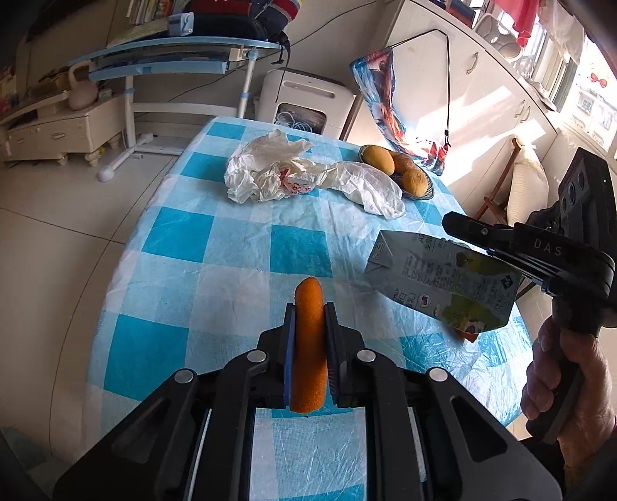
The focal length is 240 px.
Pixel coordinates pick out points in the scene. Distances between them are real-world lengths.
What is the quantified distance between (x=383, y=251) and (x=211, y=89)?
45.16 inches

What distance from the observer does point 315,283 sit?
12.8 cm

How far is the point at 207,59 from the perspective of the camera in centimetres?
47.2

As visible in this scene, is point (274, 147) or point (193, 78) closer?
point (274, 147)

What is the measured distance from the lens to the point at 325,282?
0.198 m

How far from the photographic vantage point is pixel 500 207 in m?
1.019

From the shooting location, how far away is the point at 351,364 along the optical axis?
0.249 ft

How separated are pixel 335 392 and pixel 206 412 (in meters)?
0.044

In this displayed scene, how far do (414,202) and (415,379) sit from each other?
0.335m

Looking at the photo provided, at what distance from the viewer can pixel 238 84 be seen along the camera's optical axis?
861mm

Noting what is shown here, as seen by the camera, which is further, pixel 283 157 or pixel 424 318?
pixel 283 157

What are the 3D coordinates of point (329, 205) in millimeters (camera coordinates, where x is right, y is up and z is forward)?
(26, 51, 271)

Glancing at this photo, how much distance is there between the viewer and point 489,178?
3.248 ft

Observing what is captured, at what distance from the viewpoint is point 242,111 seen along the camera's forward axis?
819 mm

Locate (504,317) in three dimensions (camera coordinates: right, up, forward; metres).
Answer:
(0.143, -0.049, 0.123)

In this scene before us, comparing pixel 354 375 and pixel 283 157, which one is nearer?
pixel 354 375

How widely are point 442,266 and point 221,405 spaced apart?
0.526 feet

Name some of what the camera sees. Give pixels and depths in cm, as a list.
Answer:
- blue-and-white checked plastic tablecloth [216, 269]: 17.4 cm
